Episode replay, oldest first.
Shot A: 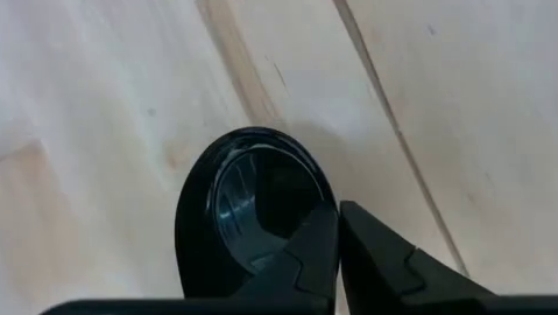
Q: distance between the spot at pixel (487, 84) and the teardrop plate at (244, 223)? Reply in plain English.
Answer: I get 8.8 cm.
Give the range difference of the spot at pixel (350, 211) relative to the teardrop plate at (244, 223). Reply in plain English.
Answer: Looks like -3.3 cm.
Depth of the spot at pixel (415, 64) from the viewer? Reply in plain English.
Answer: 11.6 cm.
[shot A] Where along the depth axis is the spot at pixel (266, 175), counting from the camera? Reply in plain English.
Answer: The camera is 12.7 cm from the spot at pixel (266, 175).
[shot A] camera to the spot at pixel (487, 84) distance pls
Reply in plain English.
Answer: Its depth is about 11.0 cm.
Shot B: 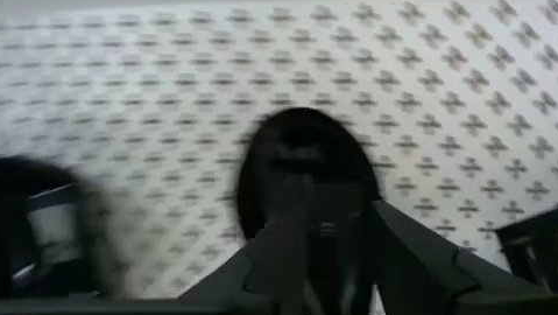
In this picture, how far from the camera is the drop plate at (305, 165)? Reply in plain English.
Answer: 13.7 cm.
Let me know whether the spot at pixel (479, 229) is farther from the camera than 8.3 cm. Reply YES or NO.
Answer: YES
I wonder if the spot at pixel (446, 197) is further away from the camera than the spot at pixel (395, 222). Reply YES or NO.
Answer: YES
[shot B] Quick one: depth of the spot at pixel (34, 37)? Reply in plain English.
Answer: Looks like 16.6 cm.
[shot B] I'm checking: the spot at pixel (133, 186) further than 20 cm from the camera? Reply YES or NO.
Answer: NO
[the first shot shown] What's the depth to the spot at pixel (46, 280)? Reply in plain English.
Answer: The depth is 17.2 cm.
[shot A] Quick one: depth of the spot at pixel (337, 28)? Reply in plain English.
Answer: 12.2 cm or so.
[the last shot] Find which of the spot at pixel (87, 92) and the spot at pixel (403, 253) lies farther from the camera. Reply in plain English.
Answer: I'd go with the spot at pixel (87, 92).
